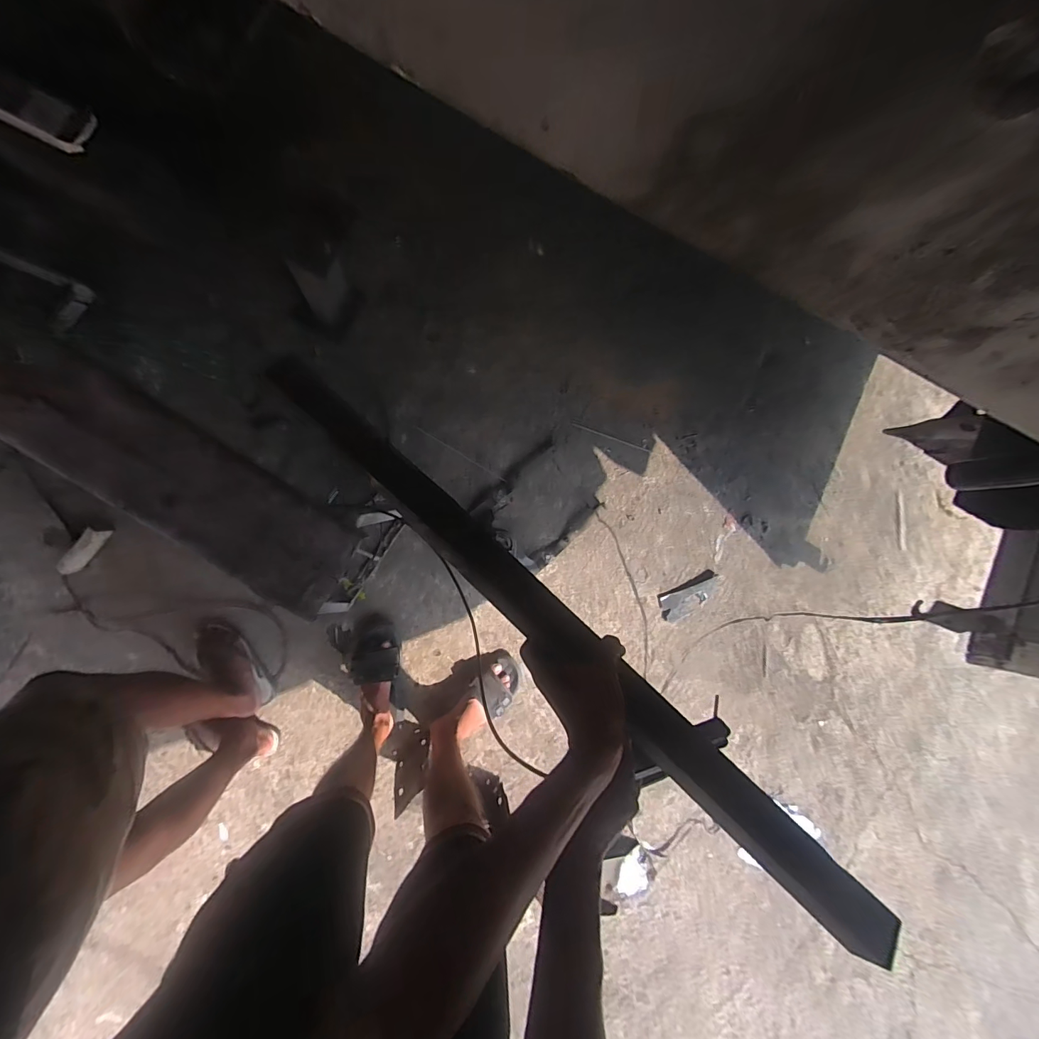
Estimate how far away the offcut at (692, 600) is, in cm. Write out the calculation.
Edges: (659, 610), (719, 579)
Physical size ~ 19.2 cm
Size in pixels = sqrt((719 - 659)**2 + (610 - 579)**2) = 68 px
Focal length ~ 440 px
Depth = focal length * physical size / size in pixels = 440 * 19.2 / 68 = 124.2 cm
